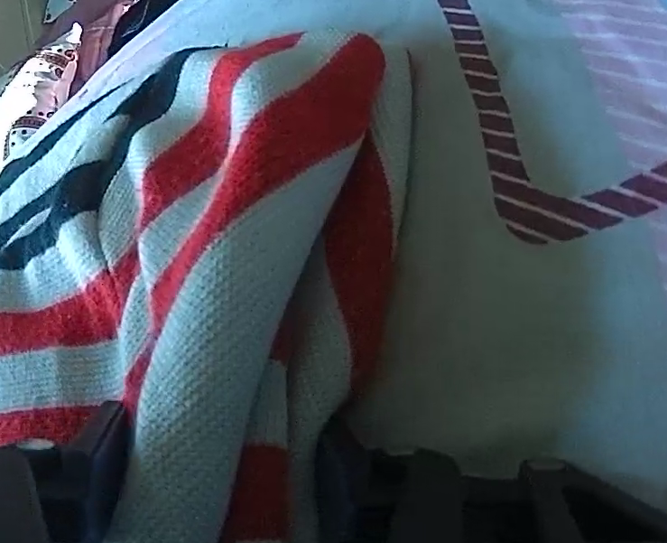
Operator: Work out how far point x=457, y=129 is from the camera's viewpoint.
Robot: about 16.4 centimetres
Operator: How far is point x=388, y=216 from where the picture was taken?
Robot: about 15.5 centimetres
Operator: From the camera, how far is point x=659, y=44?
Robot: about 12.8 centimetres
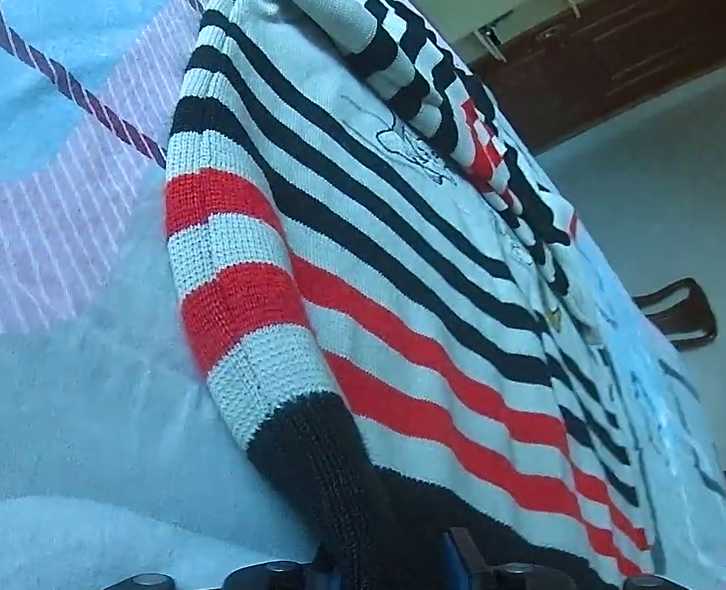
Operator: Work out how far point x=651, y=23 is from the camera's viewpoint.
Robot: about 297.7 centimetres
Operator: How far is point x=679, y=150 from where the picture was taken?
Robot: about 313.6 centimetres
Operator: From the camera, how far is point x=163, y=369?
Robot: about 12.1 centimetres
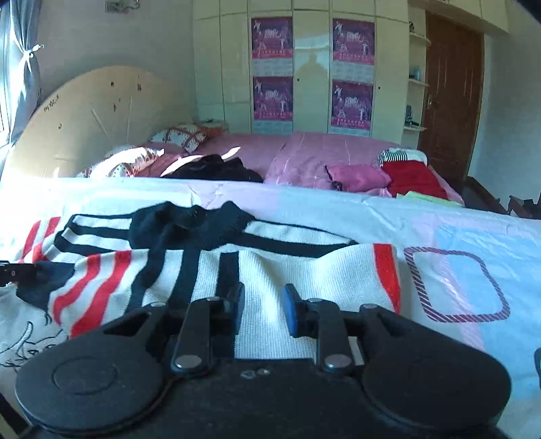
Operator: Work out how far point x=177, y=93 is from the camera's viewpoint.
Robot: about 195.9 centimetres
Operator: How far is point x=311, y=122 from where the picture was taken?
Robot: about 229.7 centimetres
Operator: From the camera, how far is point x=441, y=216?
Robot: about 29.9 centimetres
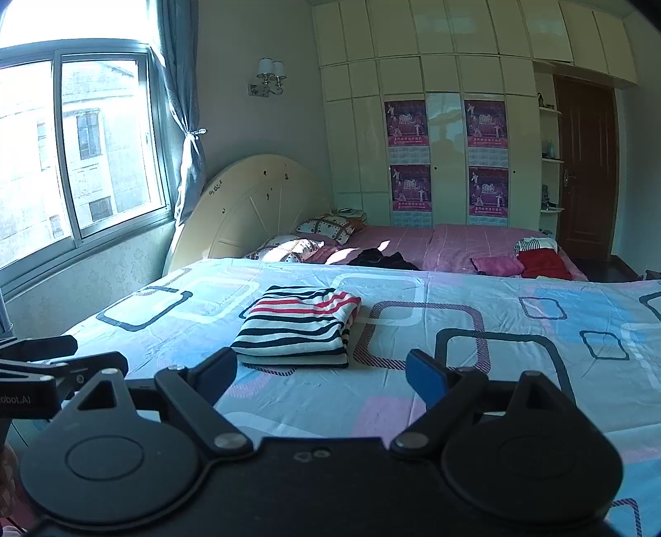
Operator: Work out how far point x=441, y=140 is from the camera's viewpoint.
Robot: about 245.1 centimetres
Operator: How far is point x=246, y=240 from where the picture was taken?
Robot: about 182.7 centimetres
Operator: From the camera, how far is point x=223, y=175?
Robot: about 158.2 centimetres
